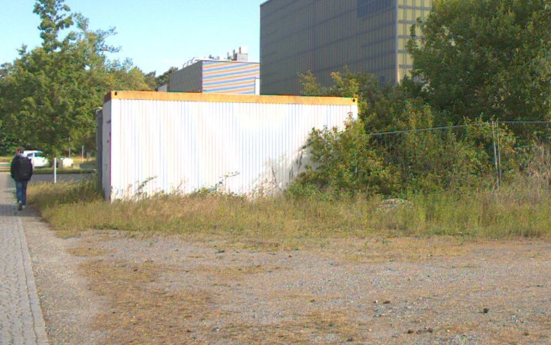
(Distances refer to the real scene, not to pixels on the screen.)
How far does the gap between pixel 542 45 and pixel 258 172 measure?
794 cm

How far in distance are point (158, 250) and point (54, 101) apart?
6429 centimetres

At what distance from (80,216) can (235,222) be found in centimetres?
317

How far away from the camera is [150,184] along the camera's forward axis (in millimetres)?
22883

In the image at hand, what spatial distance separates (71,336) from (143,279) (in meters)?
3.75

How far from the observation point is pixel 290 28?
180 ft

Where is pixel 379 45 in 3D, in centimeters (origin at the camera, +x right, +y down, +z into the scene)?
(455, -530, 4139)

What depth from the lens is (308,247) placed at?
15.2 m

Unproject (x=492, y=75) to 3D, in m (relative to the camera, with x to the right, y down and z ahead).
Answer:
(5.70, -2.44, 24.65)

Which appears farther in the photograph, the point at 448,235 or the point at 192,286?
the point at 448,235

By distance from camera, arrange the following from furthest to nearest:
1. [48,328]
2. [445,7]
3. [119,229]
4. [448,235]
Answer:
1. [445,7]
2. [119,229]
3. [448,235]
4. [48,328]

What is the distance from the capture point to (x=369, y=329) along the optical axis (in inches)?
328

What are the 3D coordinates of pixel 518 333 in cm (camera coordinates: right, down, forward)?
(203, 129, 785)

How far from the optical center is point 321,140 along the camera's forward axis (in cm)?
2369

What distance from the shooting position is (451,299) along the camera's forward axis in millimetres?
9617

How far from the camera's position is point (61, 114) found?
74.4 m

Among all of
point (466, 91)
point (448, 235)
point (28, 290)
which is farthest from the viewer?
point (466, 91)

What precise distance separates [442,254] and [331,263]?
6.31 feet

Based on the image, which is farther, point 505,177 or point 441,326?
point 505,177

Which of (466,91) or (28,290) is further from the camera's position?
(466,91)

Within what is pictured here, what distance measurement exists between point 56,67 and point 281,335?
2872 inches

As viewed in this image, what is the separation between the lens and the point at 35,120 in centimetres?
7387

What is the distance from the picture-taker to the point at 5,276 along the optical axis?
11939 mm
